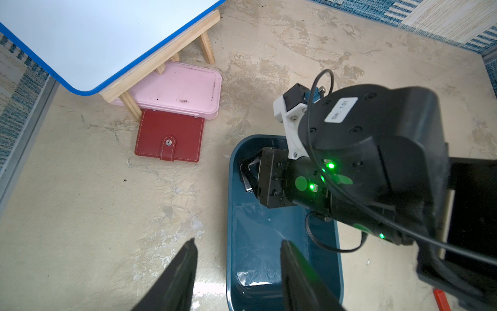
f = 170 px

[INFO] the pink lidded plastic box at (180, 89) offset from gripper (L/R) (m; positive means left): +0.106
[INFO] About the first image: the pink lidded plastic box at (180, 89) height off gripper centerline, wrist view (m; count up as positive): +0.041
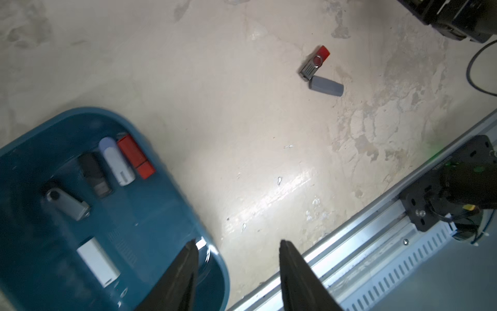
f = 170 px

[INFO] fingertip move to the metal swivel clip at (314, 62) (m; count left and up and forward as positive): -0.108, +0.081, +0.222
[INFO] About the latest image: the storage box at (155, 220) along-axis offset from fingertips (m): 0.102
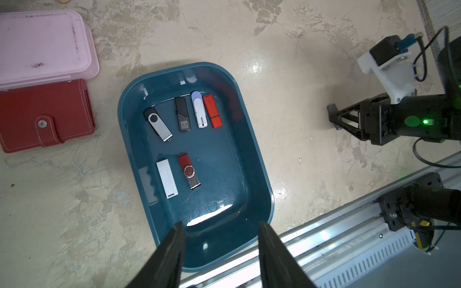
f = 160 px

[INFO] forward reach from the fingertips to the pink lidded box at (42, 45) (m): 0.184
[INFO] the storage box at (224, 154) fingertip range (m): 0.190
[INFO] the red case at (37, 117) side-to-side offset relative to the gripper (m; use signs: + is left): +0.248
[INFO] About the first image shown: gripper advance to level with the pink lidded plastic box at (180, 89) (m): 0.257
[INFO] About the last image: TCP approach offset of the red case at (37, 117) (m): 0.142
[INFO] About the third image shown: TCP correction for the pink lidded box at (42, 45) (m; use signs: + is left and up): +0.243, +0.097
